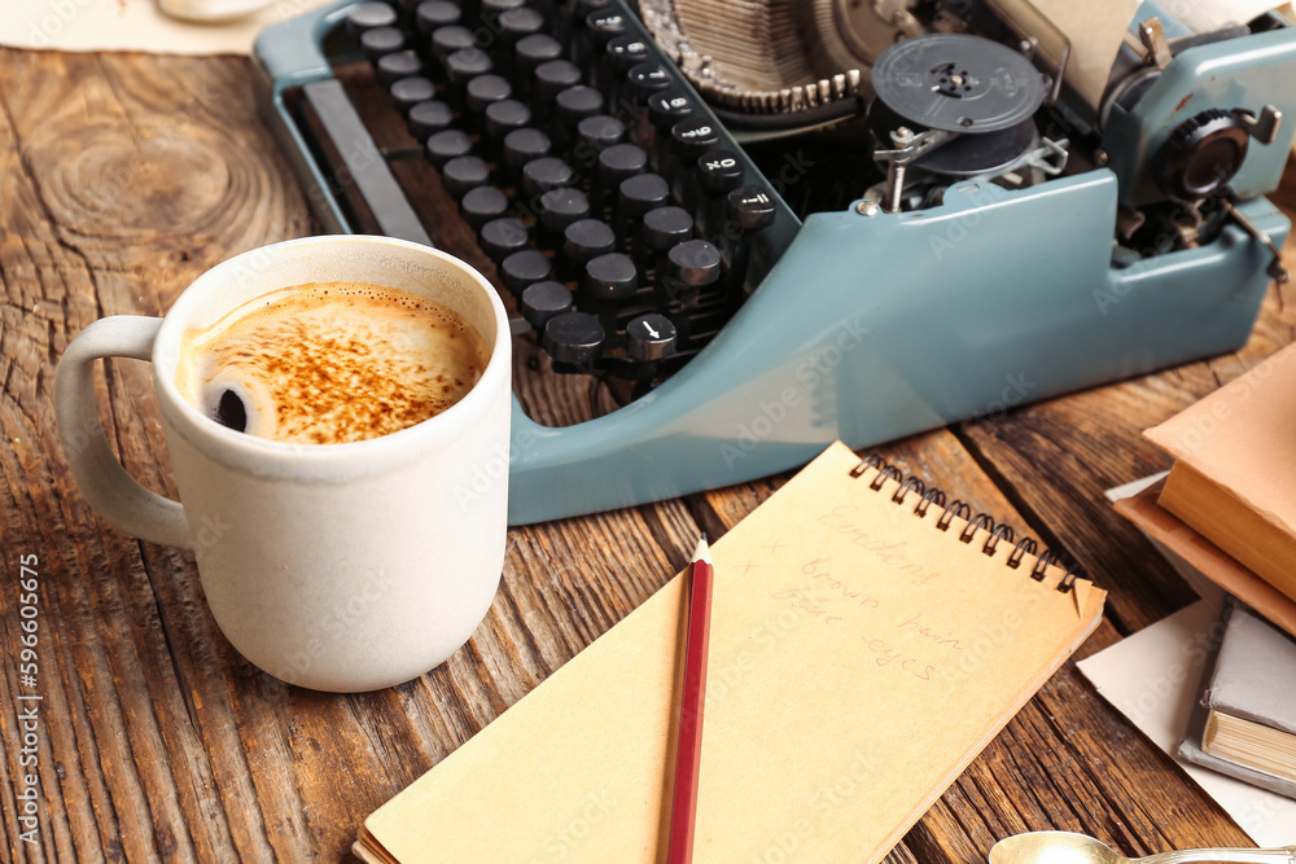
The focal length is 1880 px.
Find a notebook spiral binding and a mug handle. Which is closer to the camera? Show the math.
Notebook spiral binding: pixel (967, 516), depth ≈ 54.1 cm
Mug handle: pixel (93, 439), depth ≈ 45.3 cm
Depths: 45.3 < 54.1
Closer to the camera: mug handle
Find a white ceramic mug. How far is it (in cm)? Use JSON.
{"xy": [315, 508], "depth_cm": 41.2}
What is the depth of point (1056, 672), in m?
0.507
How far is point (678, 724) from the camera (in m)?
0.475
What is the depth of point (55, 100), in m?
0.679
